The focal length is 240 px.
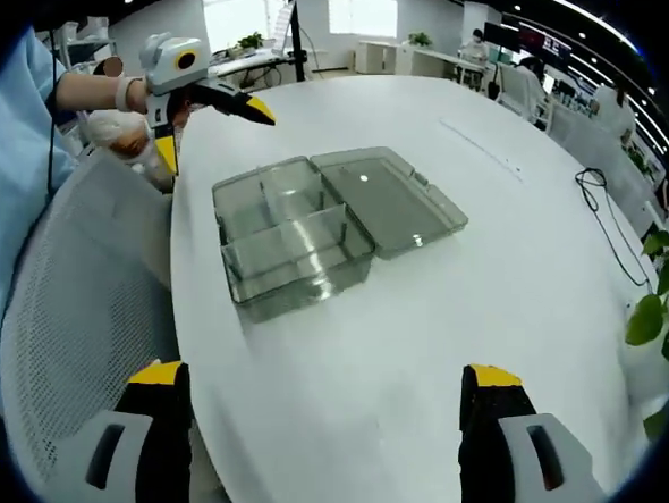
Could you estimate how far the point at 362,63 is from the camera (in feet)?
11.513

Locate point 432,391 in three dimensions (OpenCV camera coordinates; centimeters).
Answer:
(7.8, 10.8, 15.4)

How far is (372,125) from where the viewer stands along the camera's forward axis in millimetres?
424

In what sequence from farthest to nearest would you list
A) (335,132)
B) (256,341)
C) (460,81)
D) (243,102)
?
1. (460,81)
2. (335,132)
3. (243,102)
4. (256,341)

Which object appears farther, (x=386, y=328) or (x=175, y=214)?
(x=175, y=214)

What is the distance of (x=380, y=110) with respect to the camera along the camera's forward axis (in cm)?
48.2

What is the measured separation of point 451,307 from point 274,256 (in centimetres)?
17.1

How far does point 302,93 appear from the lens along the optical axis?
1.925 ft

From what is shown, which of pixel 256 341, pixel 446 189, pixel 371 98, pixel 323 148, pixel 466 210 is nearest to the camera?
pixel 256 341

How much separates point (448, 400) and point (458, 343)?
0.050m

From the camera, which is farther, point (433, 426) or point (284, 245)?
point (284, 245)

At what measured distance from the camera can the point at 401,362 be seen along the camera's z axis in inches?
6.71

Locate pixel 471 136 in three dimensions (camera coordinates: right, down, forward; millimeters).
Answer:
(303, -256, 426)

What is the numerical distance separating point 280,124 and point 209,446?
52.4 centimetres

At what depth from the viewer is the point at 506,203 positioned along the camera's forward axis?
289 mm

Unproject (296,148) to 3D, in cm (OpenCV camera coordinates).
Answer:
(-6.1, -17.1, 36.8)

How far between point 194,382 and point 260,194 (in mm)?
218

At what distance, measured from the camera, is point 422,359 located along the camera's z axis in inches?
6.73

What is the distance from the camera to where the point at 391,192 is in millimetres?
257

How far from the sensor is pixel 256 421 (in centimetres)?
14.2

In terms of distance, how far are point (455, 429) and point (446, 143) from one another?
17.56 inches

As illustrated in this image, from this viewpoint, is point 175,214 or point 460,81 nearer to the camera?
point 175,214

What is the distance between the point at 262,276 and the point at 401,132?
0.374 meters
